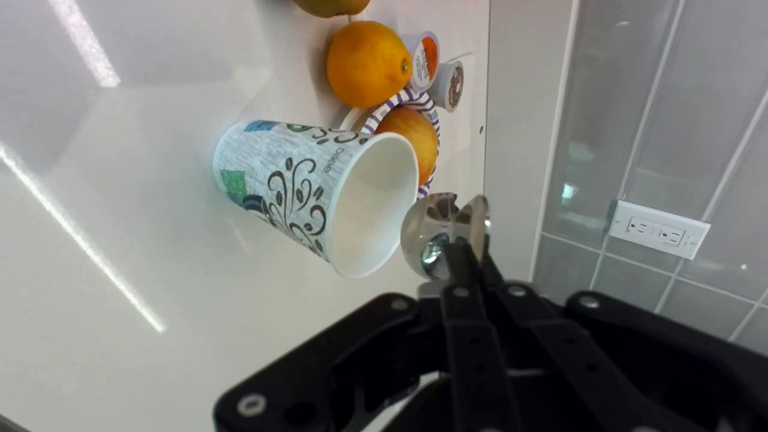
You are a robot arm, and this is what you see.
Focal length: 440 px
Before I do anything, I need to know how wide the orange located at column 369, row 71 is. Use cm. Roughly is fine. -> 6 centimetres
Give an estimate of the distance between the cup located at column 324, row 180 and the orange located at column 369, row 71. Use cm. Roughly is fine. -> 13 centimetres
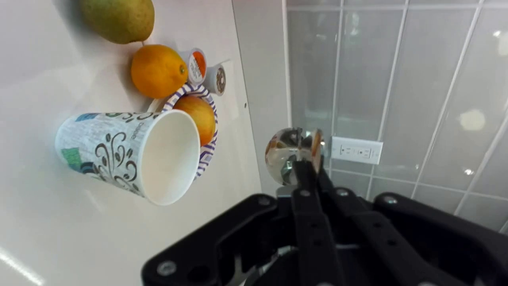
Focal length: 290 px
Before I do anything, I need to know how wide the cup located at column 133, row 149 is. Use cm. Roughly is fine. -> 7 centimetres
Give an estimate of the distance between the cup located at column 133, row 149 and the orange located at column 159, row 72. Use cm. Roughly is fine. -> 13 centimetres
